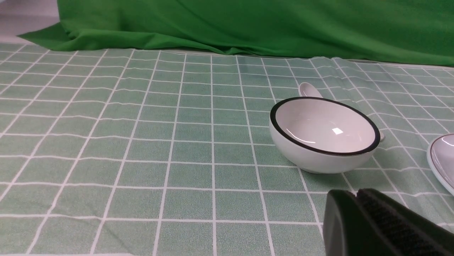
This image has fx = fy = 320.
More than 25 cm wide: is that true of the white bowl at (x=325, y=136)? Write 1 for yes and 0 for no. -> 0
